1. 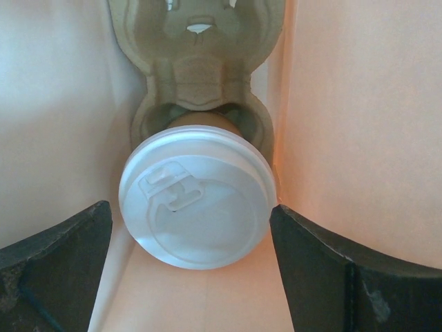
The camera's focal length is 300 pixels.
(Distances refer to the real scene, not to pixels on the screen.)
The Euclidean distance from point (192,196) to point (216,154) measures 2.5 centimetres.
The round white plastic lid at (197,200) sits 15.5 centimetres from the camera.
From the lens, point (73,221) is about 10.7 centimetres away.
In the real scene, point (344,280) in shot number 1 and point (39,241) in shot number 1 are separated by 8.7 centimetres, point to point.
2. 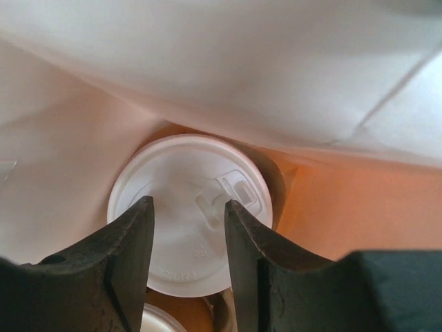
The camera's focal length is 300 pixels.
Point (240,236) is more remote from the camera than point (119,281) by 2.3 centimetres.
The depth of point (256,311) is 7.9 centimetres.
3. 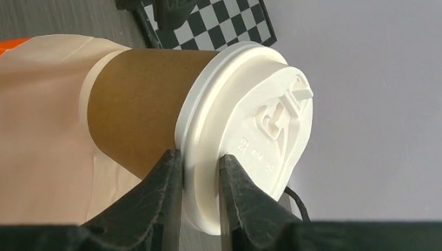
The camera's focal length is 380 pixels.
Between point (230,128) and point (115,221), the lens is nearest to point (115,221).
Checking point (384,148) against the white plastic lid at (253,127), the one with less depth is the white plastic lid at (253,127).
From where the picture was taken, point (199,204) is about 14.3 centimetres away.
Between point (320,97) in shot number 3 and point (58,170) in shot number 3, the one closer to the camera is point (58,170) in shot number 3.
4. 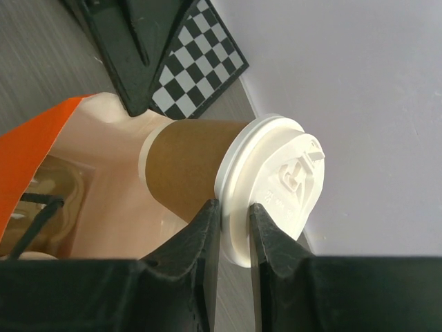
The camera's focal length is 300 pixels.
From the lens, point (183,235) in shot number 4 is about 9.7 centimetres away.
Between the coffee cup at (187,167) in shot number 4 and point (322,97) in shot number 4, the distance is 56.9 centimetres.
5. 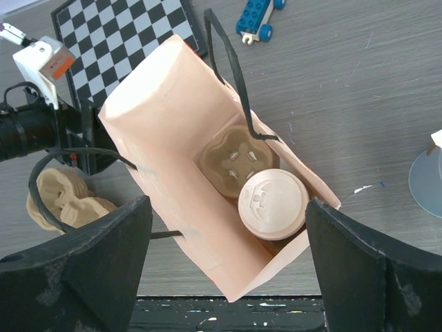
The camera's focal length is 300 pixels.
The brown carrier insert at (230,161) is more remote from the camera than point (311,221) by 38.0 centimetres.
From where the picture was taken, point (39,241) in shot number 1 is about 8.6 centimetres away.
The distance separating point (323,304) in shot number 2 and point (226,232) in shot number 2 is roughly 9.4 centimetres.
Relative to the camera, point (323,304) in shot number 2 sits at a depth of 4.8 centimetres.
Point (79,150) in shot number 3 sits 22.8 centimetres from the camera.
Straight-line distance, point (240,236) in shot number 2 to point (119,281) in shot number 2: 4.3 centimetres.
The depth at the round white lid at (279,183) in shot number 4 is 15.3 centimetres.
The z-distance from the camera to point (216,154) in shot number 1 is 14.8 centimetres.
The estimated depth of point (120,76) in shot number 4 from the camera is 18.8 centimetres.
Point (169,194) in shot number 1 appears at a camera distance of 15.3 centimetres.
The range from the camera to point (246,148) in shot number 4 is 14.4 centimetres.
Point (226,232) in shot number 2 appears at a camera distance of 14.1 centimetres.
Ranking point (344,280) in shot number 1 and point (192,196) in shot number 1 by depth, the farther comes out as point (192,196) in shot number 1.
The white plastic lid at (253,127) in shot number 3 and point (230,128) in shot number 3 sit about 1.6 centimetres from each other.
